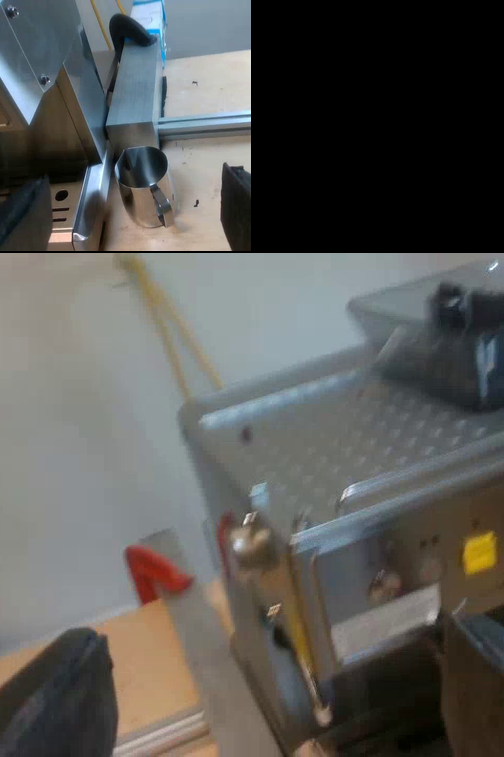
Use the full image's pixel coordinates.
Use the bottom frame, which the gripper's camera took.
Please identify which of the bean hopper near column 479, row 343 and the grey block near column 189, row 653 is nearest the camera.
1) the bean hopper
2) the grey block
1) the bean hopper
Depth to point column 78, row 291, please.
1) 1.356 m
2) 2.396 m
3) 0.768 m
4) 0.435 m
3) 0.768 m
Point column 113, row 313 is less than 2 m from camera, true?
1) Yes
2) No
1) Yes
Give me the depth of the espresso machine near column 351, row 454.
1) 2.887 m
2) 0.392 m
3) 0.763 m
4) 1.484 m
2) 0.392 m
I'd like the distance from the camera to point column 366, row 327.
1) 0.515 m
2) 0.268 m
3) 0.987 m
1) 0.515 m
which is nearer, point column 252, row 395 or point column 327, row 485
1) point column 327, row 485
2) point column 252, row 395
1) point column 327, row 485
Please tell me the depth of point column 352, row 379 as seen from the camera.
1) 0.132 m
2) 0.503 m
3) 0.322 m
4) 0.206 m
2) 0.503 m
